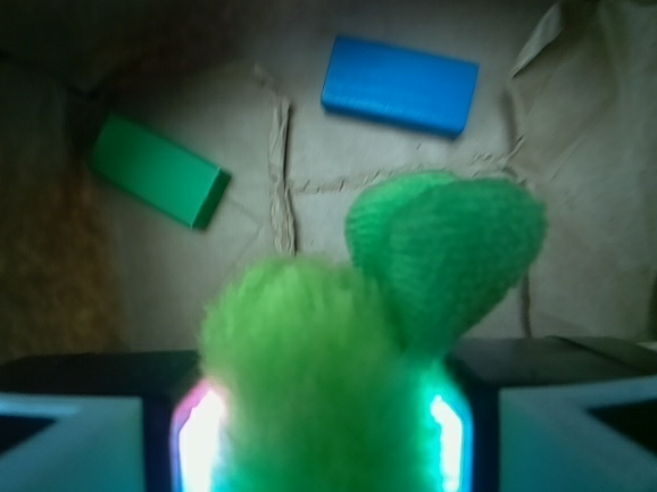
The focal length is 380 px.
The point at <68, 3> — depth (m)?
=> 0.127 meters, roughly.
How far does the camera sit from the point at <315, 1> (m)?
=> Approximately 0.169 meters.
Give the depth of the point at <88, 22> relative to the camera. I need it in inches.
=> Depth: 5.4 inches.
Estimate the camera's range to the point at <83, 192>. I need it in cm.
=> About 17.5 centimeters.
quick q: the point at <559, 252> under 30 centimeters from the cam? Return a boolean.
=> True
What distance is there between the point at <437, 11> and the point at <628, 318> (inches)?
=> That's roughly 6.4 inches.
